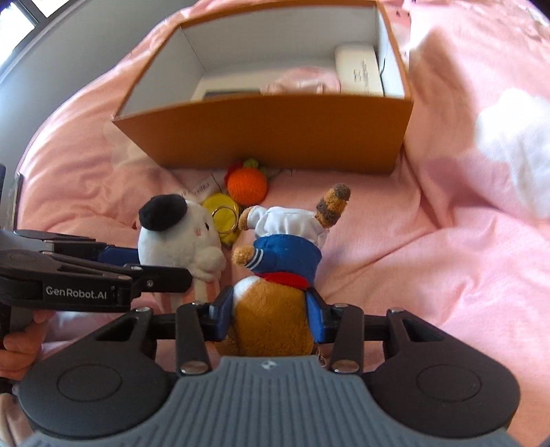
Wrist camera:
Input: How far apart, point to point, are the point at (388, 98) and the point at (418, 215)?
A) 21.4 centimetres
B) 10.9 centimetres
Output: B
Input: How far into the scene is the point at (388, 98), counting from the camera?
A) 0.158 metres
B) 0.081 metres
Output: A
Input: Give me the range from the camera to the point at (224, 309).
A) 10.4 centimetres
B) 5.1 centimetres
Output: A
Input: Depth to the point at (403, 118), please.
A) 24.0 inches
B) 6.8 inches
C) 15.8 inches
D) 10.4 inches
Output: B
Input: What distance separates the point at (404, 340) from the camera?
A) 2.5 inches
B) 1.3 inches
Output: A
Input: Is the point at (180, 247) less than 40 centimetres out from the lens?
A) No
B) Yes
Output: B
